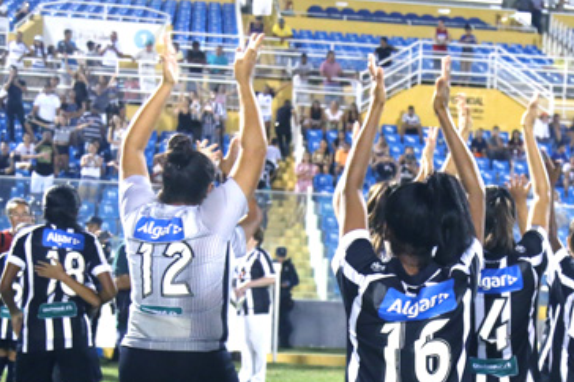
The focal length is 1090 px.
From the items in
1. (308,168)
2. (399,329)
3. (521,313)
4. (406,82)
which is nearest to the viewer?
(399,329)

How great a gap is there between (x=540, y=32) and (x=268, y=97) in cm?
1299

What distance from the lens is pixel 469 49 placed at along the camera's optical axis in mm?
28399

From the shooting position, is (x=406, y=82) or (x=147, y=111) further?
(x=406, y=82)

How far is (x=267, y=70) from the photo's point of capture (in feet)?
86.9

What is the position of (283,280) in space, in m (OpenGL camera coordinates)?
(-0.06, -1.34, -16.47)

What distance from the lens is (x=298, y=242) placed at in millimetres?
16654

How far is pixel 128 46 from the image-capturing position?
93.5ft

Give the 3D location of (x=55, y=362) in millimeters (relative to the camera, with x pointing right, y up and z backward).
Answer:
(-1426, -1068, -6952)

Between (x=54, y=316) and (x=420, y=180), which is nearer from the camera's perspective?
(x=420, y=180)

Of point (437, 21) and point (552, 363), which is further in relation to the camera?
point (437, 21)

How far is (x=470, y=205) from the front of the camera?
425 centimetres

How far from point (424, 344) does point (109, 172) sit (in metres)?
16.3

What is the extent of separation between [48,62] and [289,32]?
920cm

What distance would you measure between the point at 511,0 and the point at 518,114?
40.0ft

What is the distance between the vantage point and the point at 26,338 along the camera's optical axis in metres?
6.92

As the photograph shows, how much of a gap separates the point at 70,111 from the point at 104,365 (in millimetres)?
8360

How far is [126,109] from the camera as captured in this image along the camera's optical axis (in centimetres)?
2368

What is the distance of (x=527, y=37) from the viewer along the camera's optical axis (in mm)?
33171

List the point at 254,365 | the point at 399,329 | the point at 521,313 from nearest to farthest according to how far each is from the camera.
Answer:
1. the point at 399,329
2. the point at 521,313
3. the point at 254,365

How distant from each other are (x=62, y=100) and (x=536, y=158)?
18.4 m

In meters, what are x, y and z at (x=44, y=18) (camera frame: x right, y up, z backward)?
(-5.99, 4.28, -28.67)

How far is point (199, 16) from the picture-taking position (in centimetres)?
3190
